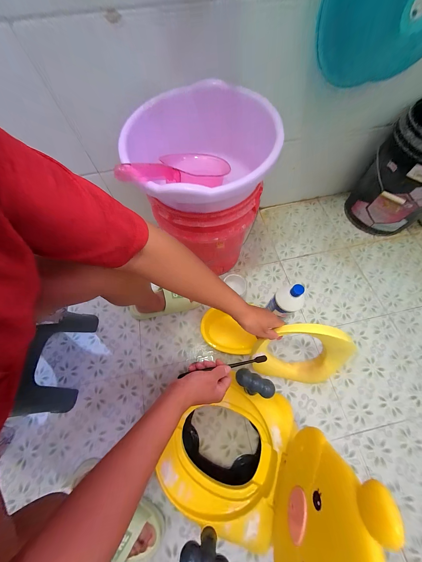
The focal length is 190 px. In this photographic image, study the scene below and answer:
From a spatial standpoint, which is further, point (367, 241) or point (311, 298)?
point (367, 241)

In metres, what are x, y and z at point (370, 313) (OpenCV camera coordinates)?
(0.591, 0.120, 0.710)

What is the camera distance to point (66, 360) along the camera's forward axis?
26.89 inches

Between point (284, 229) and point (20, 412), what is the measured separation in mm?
1104

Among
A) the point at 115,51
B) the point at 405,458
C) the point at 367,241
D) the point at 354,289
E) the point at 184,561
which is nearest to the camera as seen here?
the point at 184,561

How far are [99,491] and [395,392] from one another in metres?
0.824

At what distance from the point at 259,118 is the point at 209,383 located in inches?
24.63

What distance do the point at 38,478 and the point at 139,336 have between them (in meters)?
0.457

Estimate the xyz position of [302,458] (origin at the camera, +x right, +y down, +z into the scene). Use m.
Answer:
(0.159, 0.311, 0.334)

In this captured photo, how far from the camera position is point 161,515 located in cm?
50.6

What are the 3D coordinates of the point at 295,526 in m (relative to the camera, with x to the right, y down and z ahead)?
(0.127, 0.371, 0.288)

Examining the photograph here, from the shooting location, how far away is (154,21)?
41.6 cm

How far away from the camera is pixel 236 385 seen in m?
0.471

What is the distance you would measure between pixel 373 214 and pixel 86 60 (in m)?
1.067

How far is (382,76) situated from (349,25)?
0.134 meters

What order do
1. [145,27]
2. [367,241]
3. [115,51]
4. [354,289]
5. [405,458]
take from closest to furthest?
[145,27]
[115,51]
[405,458]
[354,289]
[367,241]

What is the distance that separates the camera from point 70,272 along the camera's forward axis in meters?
0.278

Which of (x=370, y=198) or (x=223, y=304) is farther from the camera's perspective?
(x=370, y=198)

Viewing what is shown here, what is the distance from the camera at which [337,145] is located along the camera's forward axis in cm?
72.5

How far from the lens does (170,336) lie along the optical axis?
0.696 metres

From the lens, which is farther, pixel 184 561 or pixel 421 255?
pixel 421 255

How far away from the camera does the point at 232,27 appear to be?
1.583ft

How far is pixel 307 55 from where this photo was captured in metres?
0.582
